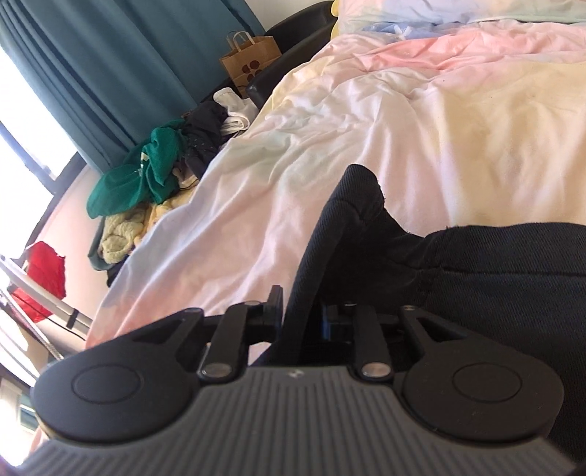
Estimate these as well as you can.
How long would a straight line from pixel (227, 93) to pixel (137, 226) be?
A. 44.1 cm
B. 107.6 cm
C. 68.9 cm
C. 68.9 cm

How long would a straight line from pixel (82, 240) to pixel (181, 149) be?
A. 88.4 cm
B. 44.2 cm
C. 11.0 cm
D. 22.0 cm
A. 88.4 cm

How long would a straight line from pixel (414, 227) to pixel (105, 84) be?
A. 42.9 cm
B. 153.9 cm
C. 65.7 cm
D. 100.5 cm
B. 153.9 cm

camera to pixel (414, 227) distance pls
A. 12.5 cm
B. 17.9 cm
B. 17.9 cm

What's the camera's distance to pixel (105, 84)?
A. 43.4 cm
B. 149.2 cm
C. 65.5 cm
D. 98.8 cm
D. 98.8 cm

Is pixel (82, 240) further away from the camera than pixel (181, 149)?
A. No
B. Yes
B. Yes

